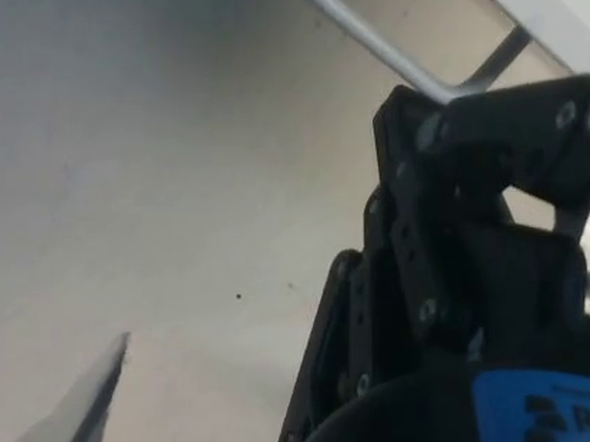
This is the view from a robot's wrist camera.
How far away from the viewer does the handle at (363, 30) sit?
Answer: 0.494 meters
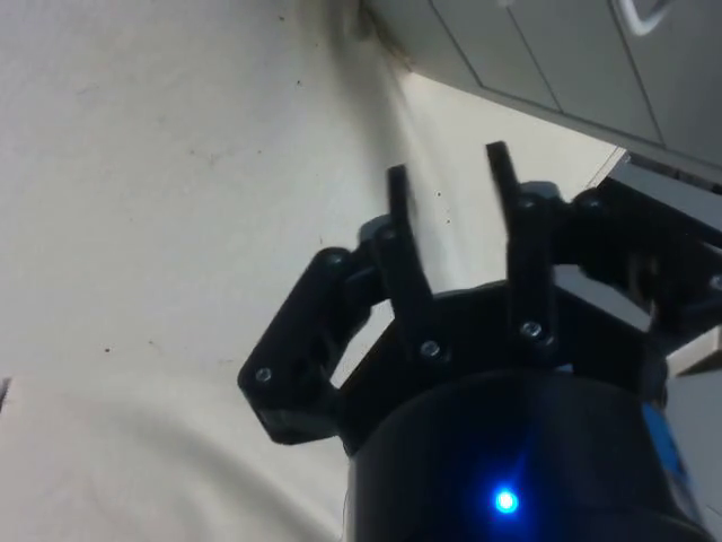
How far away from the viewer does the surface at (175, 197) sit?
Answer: 0.512 meters
